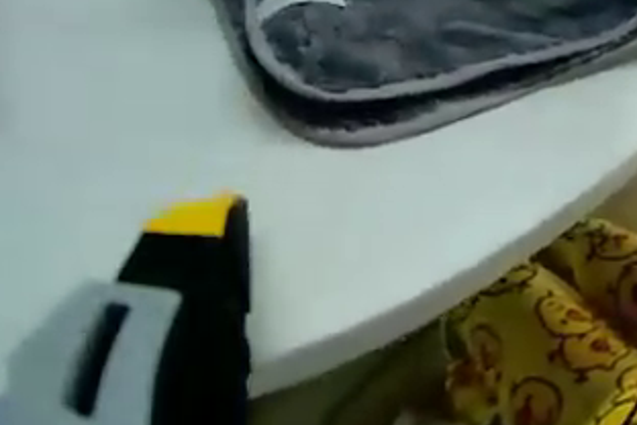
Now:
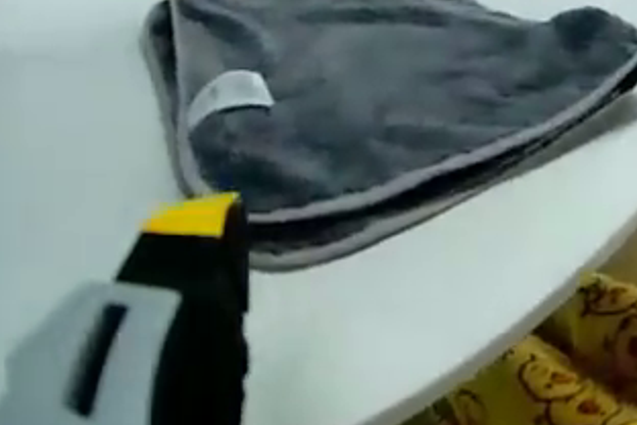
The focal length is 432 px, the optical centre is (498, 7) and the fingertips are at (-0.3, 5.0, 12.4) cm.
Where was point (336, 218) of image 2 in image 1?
[407, 100]
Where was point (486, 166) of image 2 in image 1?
[540, 68]
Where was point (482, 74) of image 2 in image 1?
out of view
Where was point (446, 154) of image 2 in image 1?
[503, 53]
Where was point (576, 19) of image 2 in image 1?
out of view
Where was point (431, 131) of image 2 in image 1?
[488, 35]
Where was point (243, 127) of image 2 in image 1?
[320, 19]
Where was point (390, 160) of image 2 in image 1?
[454, 55]
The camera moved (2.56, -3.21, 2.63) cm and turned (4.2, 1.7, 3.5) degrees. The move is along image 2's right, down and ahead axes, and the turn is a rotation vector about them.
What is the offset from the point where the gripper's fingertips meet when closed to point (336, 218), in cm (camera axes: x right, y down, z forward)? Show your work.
Same point in image 1: (407, 100)
Lens distortion: too large to triangulate
Estimated depth ≈ 16.3 cm
Right of the camera ≈ -7.1 cm
Down from the camera ≈ 9.2 cm
Offset = (right, down, depth) − fingertips = (-7.1, 9.2, 16.3) − (-0.3, 5.0, 12.4) = (-6.8, 4.2, 3.9) cm
If I closed now, would that point be between the fingertips? no
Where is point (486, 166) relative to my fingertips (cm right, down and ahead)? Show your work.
Same point in image 1: (540, 68)
Lens distortion: too large to triangulate
Estimated depth ≈ 22.1 cm
Right of the camera ≈ -0.6 cm
Down from the camera ≈ 8.5 cm
Offset = (right, down, depth) − fingertips = (-0.6, 8.5, 22.1) − (-0.3, 5.0, 12.4) = (-0.3, 3.5, 9.7) cm
If I closed now, would that point be between the fingertips? no
